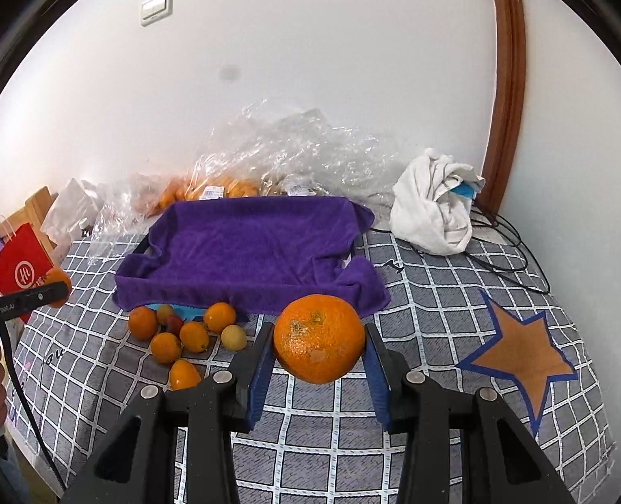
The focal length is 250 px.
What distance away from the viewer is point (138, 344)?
23.0cm

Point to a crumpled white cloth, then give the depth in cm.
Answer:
[431,213], 31.3 cm

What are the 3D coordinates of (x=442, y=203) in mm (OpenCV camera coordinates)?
(206, -80, 351)

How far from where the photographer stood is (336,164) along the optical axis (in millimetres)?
469

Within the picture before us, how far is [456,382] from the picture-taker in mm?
184

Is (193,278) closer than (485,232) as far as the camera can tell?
Yes

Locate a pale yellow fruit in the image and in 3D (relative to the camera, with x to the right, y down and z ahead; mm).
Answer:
(233,337), at (-76, 83, 229)

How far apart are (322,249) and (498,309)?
25.5 centimetres

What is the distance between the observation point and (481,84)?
37.7cm

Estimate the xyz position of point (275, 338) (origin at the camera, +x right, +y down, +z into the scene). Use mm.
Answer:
(-14, 35, 99)

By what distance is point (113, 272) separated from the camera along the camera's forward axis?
12.77 inches

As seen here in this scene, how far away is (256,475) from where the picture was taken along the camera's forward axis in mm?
135

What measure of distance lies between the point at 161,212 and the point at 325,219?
35.2 cm

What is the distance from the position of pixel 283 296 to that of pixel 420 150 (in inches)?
18.28

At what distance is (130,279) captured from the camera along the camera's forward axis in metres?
0.267

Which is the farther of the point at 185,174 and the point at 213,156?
the point at 185,174

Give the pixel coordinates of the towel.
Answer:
[253, 241]

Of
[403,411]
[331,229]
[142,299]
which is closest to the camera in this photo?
[403,411]

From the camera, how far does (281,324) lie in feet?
0.330

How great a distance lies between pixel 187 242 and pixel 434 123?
0.557m
